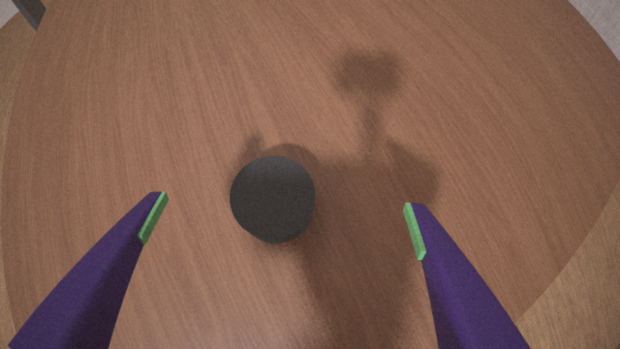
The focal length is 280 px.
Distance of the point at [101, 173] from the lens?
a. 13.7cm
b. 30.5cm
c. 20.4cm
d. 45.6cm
c

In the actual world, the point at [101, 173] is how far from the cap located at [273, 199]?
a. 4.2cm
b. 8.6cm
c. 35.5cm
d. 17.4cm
d

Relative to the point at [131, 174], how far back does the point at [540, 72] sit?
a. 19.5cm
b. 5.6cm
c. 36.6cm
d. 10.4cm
b

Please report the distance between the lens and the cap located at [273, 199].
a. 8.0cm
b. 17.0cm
b

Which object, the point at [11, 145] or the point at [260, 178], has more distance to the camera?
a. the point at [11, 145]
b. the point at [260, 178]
a

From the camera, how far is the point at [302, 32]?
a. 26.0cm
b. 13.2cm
a

